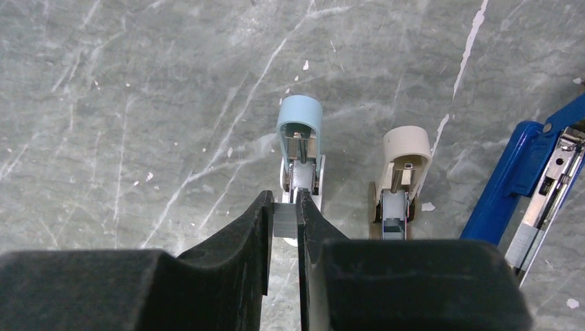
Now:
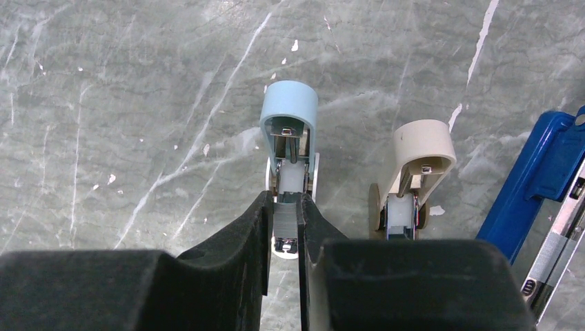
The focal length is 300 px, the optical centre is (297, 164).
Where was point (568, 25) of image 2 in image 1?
[539, 47]
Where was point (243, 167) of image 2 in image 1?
[260, 167]
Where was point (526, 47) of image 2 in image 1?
[503, 67]
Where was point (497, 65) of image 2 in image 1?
[478, 82]
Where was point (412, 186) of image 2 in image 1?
[403, 183]
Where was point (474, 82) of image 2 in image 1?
[459, 96]
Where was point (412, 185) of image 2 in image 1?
[403, 182]
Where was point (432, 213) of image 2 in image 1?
[424, 209]
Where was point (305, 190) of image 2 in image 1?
[313, 187]
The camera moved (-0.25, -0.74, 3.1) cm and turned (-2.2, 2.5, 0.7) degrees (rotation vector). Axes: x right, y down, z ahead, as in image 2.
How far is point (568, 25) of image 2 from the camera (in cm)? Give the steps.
Same point in image 1: (539, 47)
Lens distortion: small
Corrected for the turn = (539, 47) rotated by (2.2, -2.5, -0.7) degrees = (520, 35)
Parallax in x = 520 - 568 = -48 px
Pixels from centre = 520 - 297 = 223 px
Depth = (focal length * move right - pixels from centre * move ahead) / parallax = (300 * (-0.25) - 223 * 3.1) / (-48) = (-75 - 691.3) / (-48) = -766.3 / (-48) = 16.0 cm
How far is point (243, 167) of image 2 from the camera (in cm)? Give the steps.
Same point in image 1: (260, 167)
Lens distortion: small
Corrected for the turn = (260, 167) rotated by (2.2, -2.5, -0.7) degrees = (247, 156)
Parallax in y = 156 - 167 = -11 px
Pixels from centre = 156 - 164 = -8 px
Depth = (focal length * move down - pixels from centre * move ahead) / parallax = (300 * (-0.74) - (-8) * 3.1) / (-11) = (-222 - (-24.8)) / (-11) = -197.2 / (-11) = 17.9 cm
